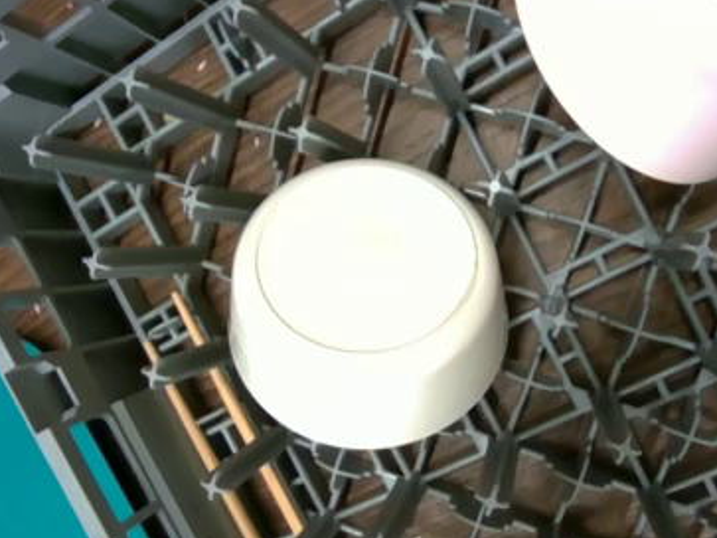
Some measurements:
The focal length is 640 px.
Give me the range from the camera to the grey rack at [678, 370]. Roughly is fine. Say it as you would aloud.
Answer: two hundred ninety-five millimetres
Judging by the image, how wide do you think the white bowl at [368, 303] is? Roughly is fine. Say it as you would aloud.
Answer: ninety-eight millimetres
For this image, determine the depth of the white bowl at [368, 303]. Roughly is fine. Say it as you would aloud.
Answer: two hundred twenty-five millimetres
